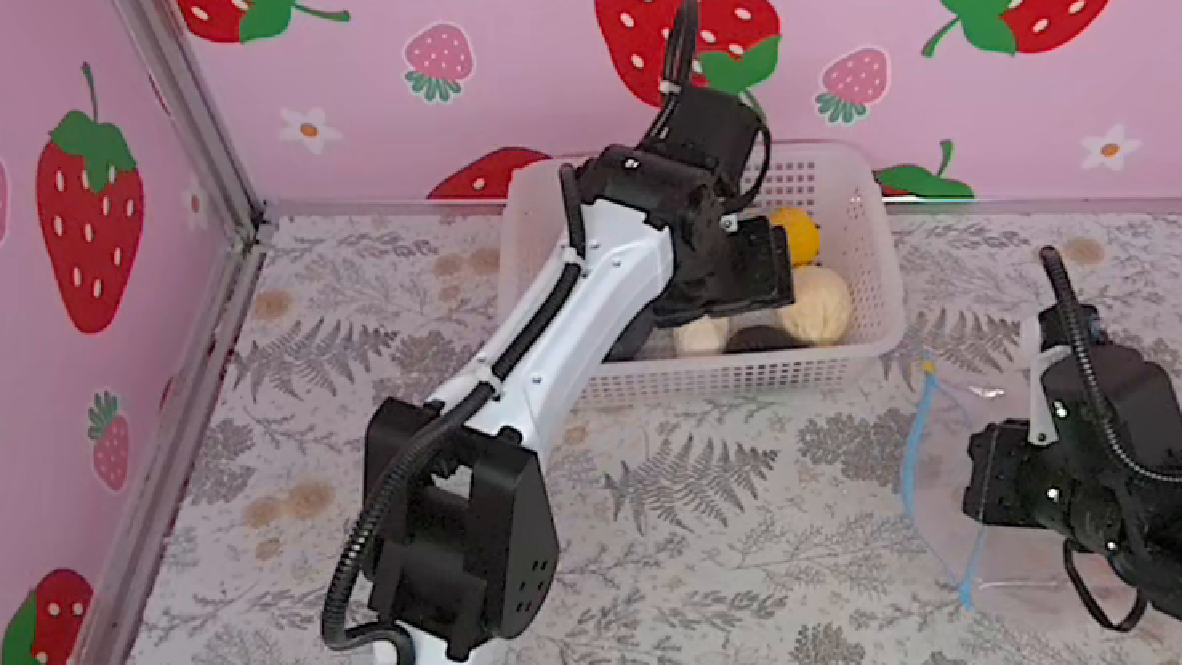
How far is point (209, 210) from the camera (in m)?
1.229
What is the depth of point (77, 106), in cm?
98.8
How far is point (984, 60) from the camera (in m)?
1.141
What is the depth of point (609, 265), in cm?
68.2
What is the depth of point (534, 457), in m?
0.594
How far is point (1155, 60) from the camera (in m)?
1.147
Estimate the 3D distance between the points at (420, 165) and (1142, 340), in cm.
75.5
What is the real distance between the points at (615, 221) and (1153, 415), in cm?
32.6
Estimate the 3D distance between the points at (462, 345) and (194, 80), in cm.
36.3
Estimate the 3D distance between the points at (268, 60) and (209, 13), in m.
0.064
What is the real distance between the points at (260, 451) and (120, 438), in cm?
12.4
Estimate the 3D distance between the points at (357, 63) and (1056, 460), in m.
0.779
